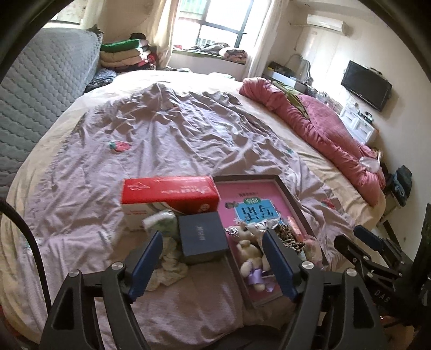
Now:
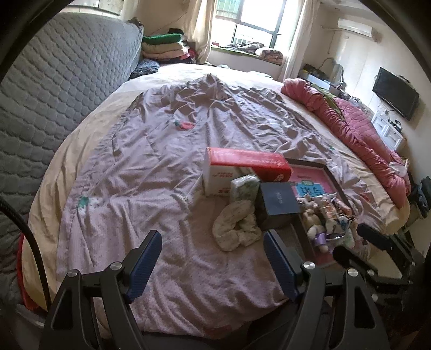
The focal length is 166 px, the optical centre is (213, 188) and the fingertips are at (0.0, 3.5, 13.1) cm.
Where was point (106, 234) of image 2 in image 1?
[49, 273]
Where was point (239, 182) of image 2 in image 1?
[150, 222]
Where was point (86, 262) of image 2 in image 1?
[38, 298]
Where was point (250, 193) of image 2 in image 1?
[168, 230]
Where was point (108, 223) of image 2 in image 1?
[49, 263]
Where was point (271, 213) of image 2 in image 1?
[188, 253]
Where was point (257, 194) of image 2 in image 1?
[177, 229]
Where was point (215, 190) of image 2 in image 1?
[136, 225]
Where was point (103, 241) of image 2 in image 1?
[48, 279]
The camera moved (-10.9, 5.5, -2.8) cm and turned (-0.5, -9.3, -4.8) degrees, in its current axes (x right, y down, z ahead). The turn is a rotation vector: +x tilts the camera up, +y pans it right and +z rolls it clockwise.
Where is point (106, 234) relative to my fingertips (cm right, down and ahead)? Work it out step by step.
In image 1: (49, 273)
Lens distortion: too large to triangulate
Depth by eye ≈ 23.7 cm
Right of the camera ≈ -18.8 cm
Down from the camera ≈ 8.0 cm
From the fingertips = (right, down, depth) - fingertips = (-18.8, 8.0, 23.7) - (0.0, 3.5, 13.1) = (-18.8, 4.5, 10.6) cm
Between the fingers? no
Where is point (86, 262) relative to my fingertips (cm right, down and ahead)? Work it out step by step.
In image 1: (38, 298)
Lens distortion: too large to triangulate
Depth by eye ≈ 19.0 cm
Right of the camera ≈ -20.8 cm
Down from the camera ≈ 12.1 cm
From the fingertips = (right, down, depth) - fingertips = (-20.8, 12.1, 19.0) - (0.0, 3.5, 13.1) = (-20.8, 8.6, 5.9) cm
Between the fingers? no
